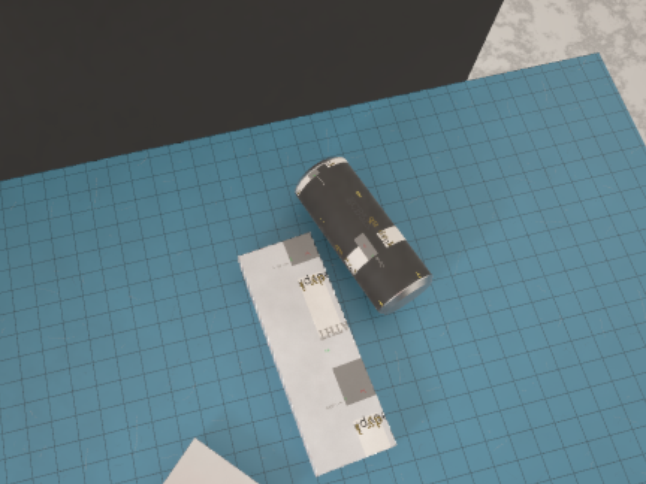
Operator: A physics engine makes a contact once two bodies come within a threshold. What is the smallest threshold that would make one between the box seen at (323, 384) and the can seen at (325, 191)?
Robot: 1 centimeter
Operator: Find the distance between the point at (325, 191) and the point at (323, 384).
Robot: 16 centimeters
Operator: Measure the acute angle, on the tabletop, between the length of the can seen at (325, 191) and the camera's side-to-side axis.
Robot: 56 degrees
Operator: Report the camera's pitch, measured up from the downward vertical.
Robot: 21 degrees
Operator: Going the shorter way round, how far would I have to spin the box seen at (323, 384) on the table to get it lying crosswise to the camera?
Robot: 69 degrees
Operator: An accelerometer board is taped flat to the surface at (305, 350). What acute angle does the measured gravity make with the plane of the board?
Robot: 90 degrees
